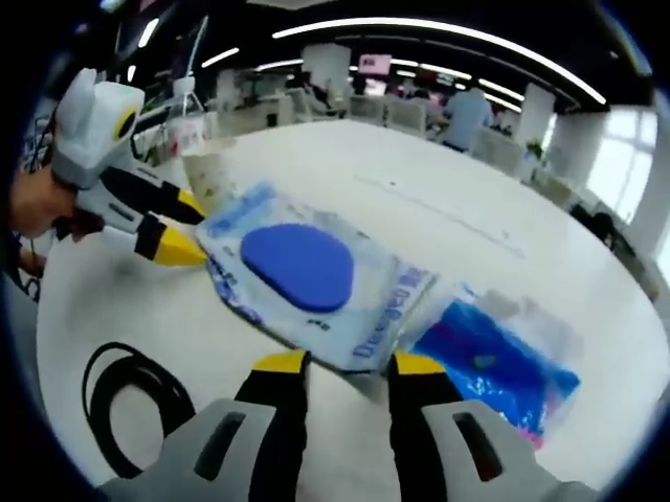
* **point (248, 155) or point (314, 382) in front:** point (314, 382)
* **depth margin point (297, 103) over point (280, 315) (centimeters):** 179.6
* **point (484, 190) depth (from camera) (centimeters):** 41.1
